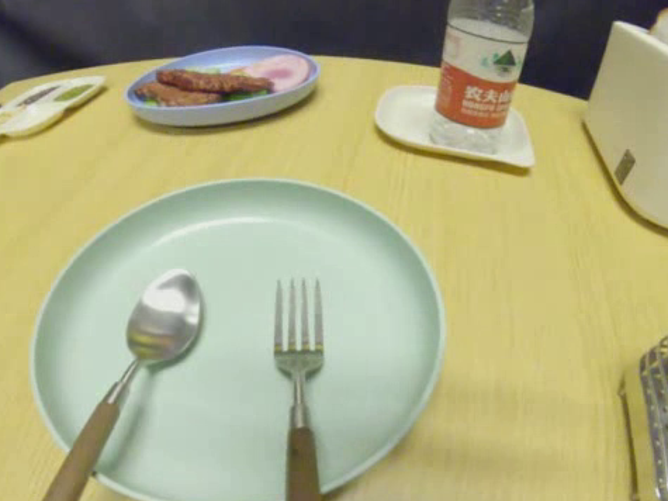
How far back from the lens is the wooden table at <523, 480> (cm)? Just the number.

16.5

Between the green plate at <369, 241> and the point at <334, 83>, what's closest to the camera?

green plate at <369, 241>

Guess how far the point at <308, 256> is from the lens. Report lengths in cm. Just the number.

26.0

